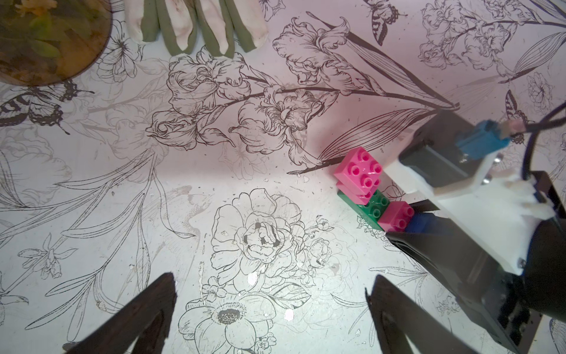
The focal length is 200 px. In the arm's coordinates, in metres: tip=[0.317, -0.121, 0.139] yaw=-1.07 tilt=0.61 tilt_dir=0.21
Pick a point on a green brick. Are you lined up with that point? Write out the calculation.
Green brick: at (372, 210)
Going straight down, the gripper lands at: (251, 236)
Gap right in the picture ≈ 0.133 m
Gap up in the picture ≈ 0.026 m
Picture right, in the arm's axes = (cos(yaw), sin(yaw)) = (cos(-1.07), sin(-1.07)) = (0.480, -0.877)
Picture up, in the arm's axes = (-sin(yaw), cos(yaw)) = (0.877, 0.480)
Move = gap right · picture right + gap up · picture up = 0.133 · (0.480, -0.877) + 0.026 · (0.877, 0.480) = (0.087, -0.104) m
New position = tip + move = (0.317, -0.121) + (0.087, -0.104) = (0.404, -0.225) m
Distance to move = √(0.087² + (-0.104)²) = 0.136 m
Lined up (within 0.02 m)? 0.136 ≥ 0.02, so no
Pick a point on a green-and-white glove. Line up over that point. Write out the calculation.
Green-and-white glove: at (215, 20)
Going straight down, the gripper lands at: (251, 236)
Gap right in the picture ≈ -0.042 m
Gap up in the picture ≈ 0.219 m
Picture right, in the arm's axes = (cos(yaw), sin(yaw)) = (cos(-1.07), sin(-1.07)) = (0.480, -0.877)
Picture up, in the arm's axes = (-sin(yaw), cos(yaw)) = (0.877, 0.480)
Move = gap right · picture right + gap up · picture up = -0.042 · (0.480, -0.877) + 0.219 · (0.877, 0.480) = (0.172, 0.142) m
New position = tip + move = (0.317, -0.121) + (0.172, 0.142) = (0.489, 0.021) m
Distance to move = √(0.172² + 0.142²) = 0.223 m
Lined up to begin with (within 0.02 m)? 0.223 ≥ 0.02, so no
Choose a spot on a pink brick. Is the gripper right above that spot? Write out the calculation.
Pink brick: at (393, 220)
Going straight down, the gripper lands at: (251, 236)
Gap right in the picture ≈ 0.144 m
Gap up in the picture ≈ 0.017 m
Picture right, in the arm's axes = (cos(yaw), sin(yaw)) = (cos(-1.07), sin(-1.07)) = (0.480, -0.877)
Picture up, in the arm's axes = (-sin(yaw), cos(yaw)) = (0.877, 0.480)
Move = gap right · picture right + gap up · picture up = 0.144 · (0.480, -0.877) + 0.017 · (0.877, 0.480) = (0.084, -0.118) m
New position = tip + move = (0.317, -0.121) + (0.084, -0.118) = (0.401, -0.239) m
Distance to move = √(0.084² + (-0.118)²) = 0.145 m
Lined up (within 0.02 m)? 0.145 ≥ 0.02, so no
